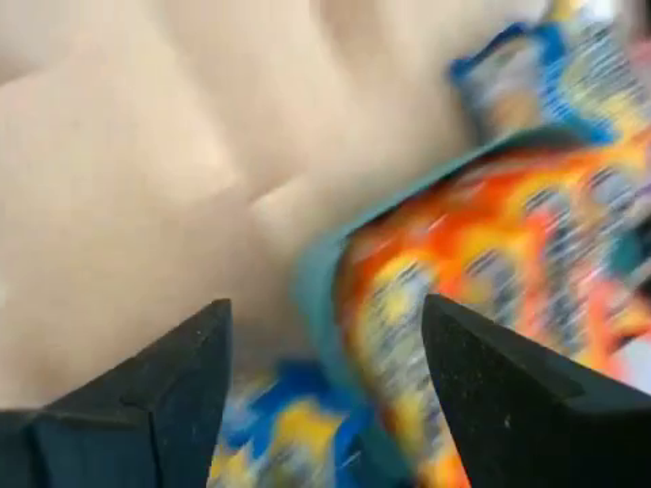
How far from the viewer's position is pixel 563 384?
0.065 m

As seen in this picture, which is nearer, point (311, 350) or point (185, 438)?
point (185, 438)

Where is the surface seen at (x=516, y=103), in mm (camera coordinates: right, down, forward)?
(127, -94, 307)

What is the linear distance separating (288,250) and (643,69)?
0.296 metres

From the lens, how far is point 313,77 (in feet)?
0.902

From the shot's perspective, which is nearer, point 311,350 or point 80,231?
point 80,231

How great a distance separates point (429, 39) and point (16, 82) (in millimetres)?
252

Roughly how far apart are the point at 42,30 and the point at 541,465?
0.272 metres

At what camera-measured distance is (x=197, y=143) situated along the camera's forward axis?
251mm

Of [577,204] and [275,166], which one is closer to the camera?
[577,204]

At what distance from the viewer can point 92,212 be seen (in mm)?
232

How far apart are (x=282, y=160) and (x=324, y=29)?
86mm

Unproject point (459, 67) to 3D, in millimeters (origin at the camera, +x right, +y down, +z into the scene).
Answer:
(92, -123, 314)

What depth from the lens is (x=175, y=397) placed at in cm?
6.0

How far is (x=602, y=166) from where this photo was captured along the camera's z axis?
0.239m

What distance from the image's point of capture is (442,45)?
0.308 metres

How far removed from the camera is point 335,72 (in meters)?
0.280

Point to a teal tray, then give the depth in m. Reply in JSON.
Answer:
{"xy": [320, 293], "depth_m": 0.243}
